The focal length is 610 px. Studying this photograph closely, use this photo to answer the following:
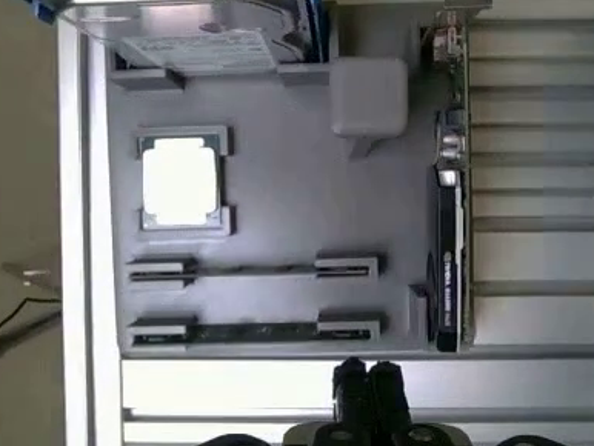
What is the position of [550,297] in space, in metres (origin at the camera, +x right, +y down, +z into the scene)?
(0.153, 0.045, 0.360)

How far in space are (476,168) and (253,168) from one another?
134 mm

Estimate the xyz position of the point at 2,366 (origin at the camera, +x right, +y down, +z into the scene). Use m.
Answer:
(-0.608, 0.297, 1.269)

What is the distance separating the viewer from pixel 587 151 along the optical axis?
35.5cm

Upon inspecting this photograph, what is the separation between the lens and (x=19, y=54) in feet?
4.073

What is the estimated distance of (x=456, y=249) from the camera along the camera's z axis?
28.5 cm

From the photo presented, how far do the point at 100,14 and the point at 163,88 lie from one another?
0.123 m

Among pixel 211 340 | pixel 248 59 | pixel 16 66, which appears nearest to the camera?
pixel 248 59

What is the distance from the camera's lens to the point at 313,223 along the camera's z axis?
36.0 cm

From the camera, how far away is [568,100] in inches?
13.94

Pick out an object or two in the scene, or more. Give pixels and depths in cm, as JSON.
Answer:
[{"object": "grey plastic tray", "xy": [274, 174], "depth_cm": 36.0}, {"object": "ram", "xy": [253, 336], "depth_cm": 35.7}]

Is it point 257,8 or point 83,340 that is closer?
point 257,8

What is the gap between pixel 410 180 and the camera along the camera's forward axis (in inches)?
13.95

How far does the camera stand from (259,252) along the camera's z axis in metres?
0.363

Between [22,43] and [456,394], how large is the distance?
1.188 m

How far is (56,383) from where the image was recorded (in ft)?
4.139

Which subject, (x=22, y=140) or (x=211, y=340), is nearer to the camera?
(x=211, y=340)

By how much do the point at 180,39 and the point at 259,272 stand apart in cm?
14.5
